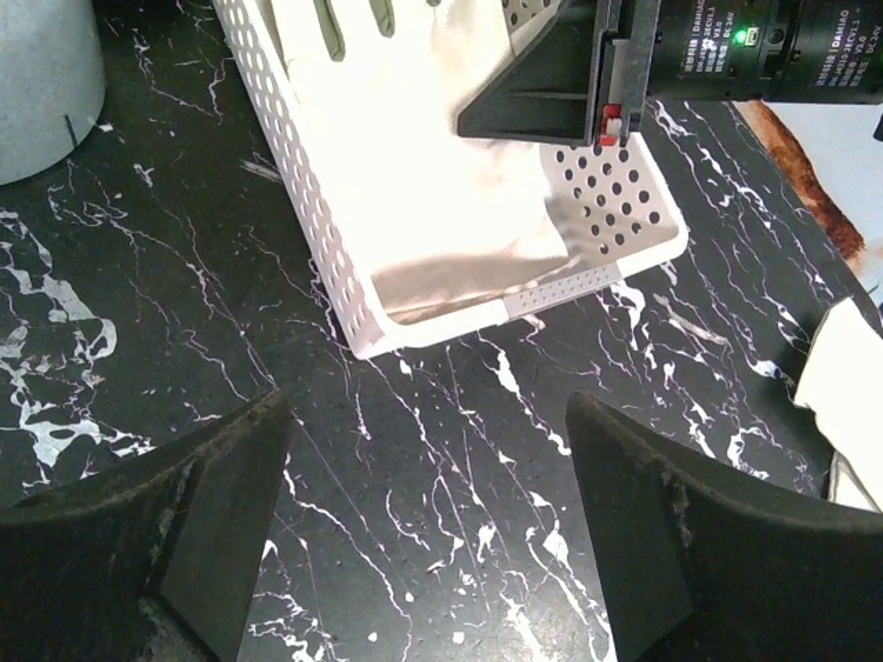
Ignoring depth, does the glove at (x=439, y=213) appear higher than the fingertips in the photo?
yes
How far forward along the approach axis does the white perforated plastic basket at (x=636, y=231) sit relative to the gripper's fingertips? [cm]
17.9
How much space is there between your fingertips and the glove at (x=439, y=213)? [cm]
20.1
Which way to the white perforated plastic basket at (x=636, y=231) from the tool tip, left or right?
right
